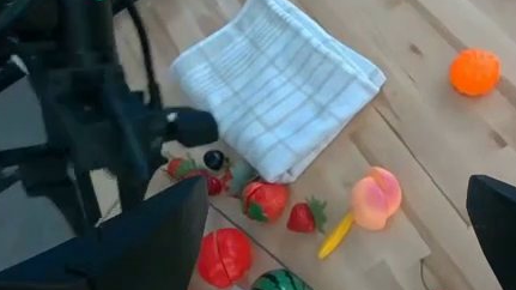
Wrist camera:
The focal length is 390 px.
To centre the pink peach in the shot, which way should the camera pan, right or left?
right
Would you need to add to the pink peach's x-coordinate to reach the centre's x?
no
